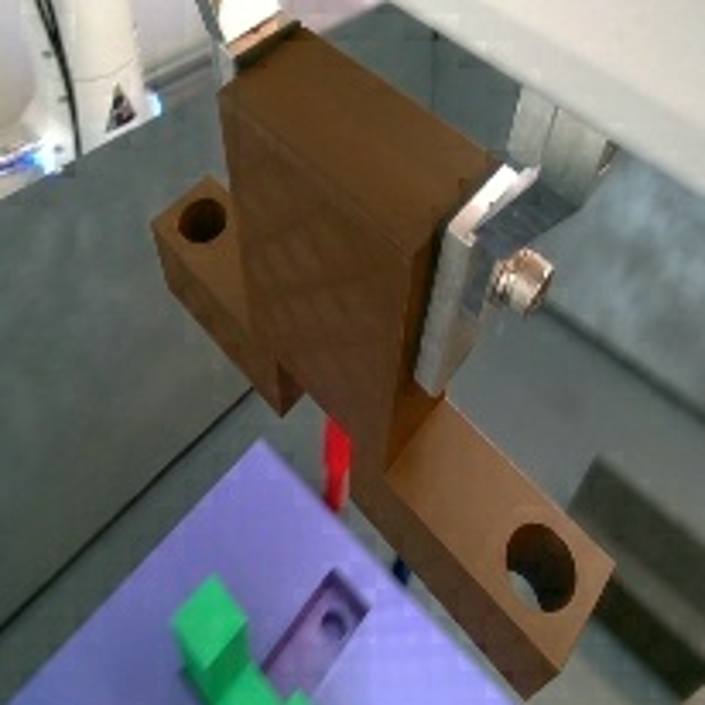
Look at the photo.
(1) Measure the straight-line distance from the surface at (528, 114) to the surface at (128, 699). Report lengths in cm.
Solution: 33.3 cm.
(2) Is the camera closer to the fixture located at (665, 545) than to the surface at (405, 693)? Reply YES or NO.
Solution: NO.
(3) Quick one: depth of the surface at (128, 699) (cm)?
Solution: 31.1 cm.
(4) Estimate, in the real 3D scene, the distance from the surface at (405, 693) to the fixture located at (665, 545). Report lengths in cm.
Solution: 25.2 cm.
(5) Quick sanity check: the surface at (528, 114) more than 23 cm out from the camera? Reply YES or NO.
Solution: NO.
